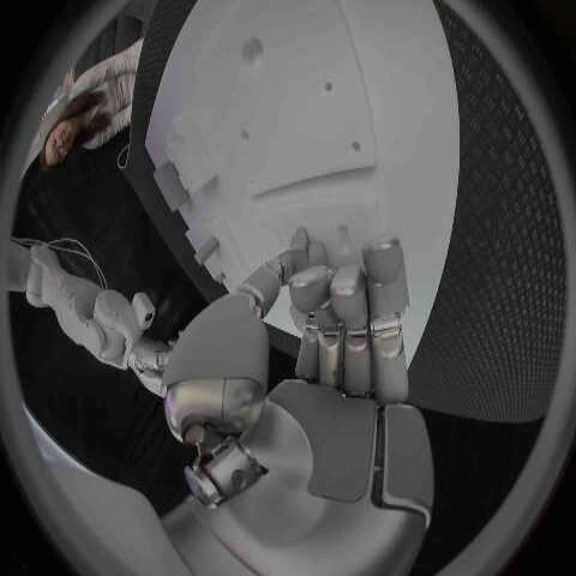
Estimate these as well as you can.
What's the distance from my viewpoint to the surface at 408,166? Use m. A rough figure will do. I'd estimate 0.07 metres.
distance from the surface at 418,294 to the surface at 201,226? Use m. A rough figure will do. Best guess: 0.28 metres.
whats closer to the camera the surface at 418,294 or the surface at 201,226 The surface at 418,294 is closer.
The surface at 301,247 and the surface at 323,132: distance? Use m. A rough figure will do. Roughly 0.07 metres in a straight line.
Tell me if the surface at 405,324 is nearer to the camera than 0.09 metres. No.
